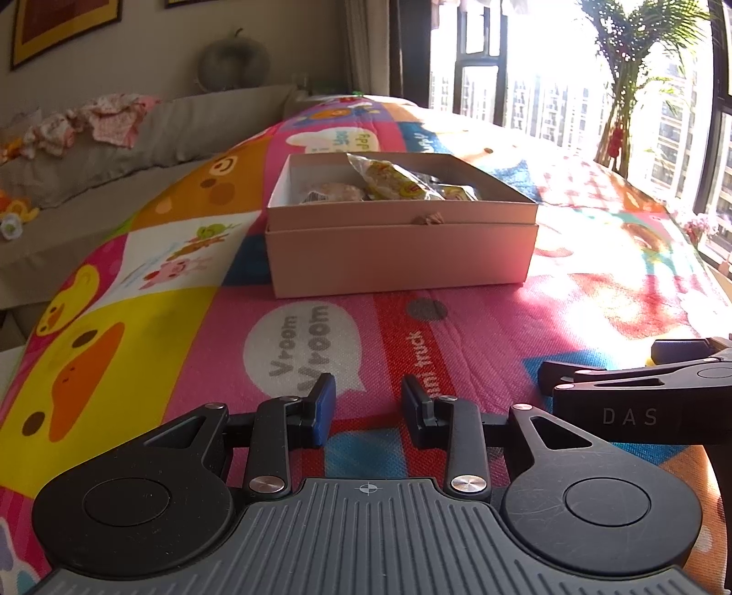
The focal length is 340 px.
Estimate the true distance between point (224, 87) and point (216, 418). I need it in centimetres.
about 154.9 cm
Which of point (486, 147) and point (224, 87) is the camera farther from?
point (224, 87)
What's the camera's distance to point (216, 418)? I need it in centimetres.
about 8.4 cm
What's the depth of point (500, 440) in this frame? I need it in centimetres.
about 9.2 cm
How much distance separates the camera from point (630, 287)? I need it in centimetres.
about 26.2 cm
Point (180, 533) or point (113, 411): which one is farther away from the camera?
point (113, 411)
